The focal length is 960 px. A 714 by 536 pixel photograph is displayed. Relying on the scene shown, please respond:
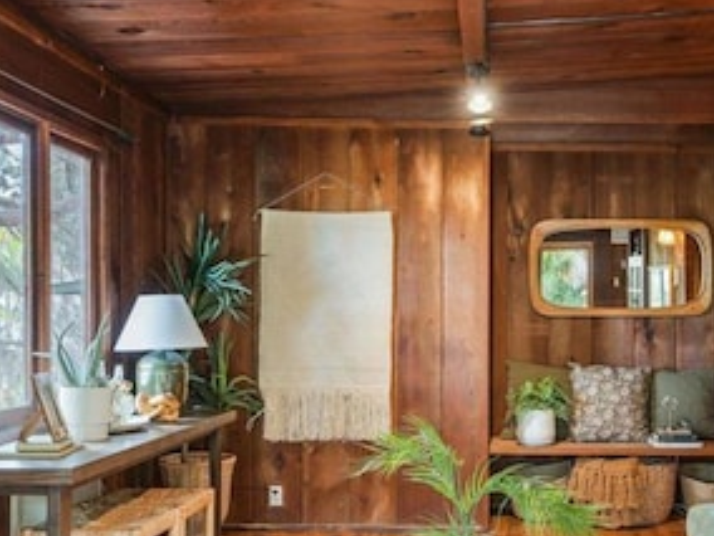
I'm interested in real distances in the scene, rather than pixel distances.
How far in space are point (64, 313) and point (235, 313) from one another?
1078 millimetres

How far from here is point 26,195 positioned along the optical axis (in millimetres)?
4278

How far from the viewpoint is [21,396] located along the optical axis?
422cm

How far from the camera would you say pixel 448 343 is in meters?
5.50

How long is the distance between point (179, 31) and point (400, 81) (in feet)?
4.21

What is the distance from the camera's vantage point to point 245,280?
5679 millimetres

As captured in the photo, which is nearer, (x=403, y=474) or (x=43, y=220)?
(x=43, y=220)

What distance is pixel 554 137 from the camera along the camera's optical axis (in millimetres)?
5823

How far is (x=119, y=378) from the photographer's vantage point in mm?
4643

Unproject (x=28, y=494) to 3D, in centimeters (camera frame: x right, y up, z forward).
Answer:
(-108, -76, 338)

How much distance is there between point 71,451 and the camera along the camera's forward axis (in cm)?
362

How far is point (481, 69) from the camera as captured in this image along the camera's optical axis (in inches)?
179

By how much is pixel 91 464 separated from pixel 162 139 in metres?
2.65

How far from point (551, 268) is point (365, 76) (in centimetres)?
183

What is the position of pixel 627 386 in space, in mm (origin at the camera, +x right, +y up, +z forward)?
(1641, -717, 5630)

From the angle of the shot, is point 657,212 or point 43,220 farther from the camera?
point 657,212

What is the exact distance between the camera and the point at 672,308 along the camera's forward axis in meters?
5.86

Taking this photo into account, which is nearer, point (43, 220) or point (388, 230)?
point (43, 220)

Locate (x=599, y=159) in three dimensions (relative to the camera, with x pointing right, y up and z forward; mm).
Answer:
(1545, 691, 5970)

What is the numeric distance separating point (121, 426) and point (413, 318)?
1.89 metres

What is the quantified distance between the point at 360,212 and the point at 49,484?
2743 millimetres
